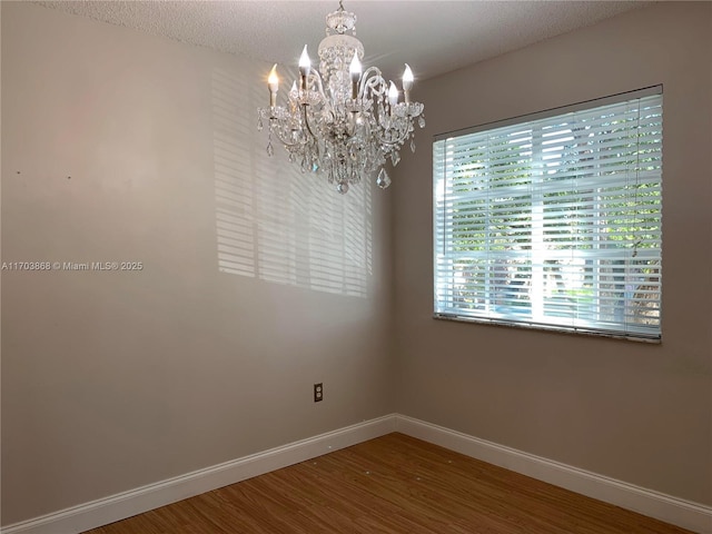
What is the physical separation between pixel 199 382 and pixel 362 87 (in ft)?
6.08

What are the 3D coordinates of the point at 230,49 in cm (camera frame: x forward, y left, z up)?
(293, 72, 124)

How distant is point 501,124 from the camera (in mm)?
3105

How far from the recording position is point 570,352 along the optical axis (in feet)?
9.34

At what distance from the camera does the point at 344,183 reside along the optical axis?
2043 mm

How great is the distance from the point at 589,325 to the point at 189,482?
235 cm

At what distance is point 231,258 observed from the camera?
9.84 feet

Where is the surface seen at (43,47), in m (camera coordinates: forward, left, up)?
(2.39, 1.45, 1.02)

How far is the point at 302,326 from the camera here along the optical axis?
333cm

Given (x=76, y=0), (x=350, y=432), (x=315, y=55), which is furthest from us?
(x=350, y=432)

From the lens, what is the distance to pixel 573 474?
9.32 ft

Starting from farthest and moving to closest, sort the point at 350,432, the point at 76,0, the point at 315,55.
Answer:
1. the point at 350,432
2. the point at 315,55
3. the point at 76,0

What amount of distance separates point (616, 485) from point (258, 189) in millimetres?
2566

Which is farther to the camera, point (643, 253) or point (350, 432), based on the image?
point (350, 432)

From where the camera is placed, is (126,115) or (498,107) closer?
(126,115)

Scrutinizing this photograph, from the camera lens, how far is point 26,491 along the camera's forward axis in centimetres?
236

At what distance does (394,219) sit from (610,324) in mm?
1659

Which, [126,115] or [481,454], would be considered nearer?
[126,115]

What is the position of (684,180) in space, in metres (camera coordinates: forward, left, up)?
(2.42, -1.55, 0.41)

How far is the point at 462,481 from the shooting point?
2.99 meters

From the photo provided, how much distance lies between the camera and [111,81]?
8.47 ft

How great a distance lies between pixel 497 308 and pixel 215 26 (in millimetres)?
2265

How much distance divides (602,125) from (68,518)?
3.31m
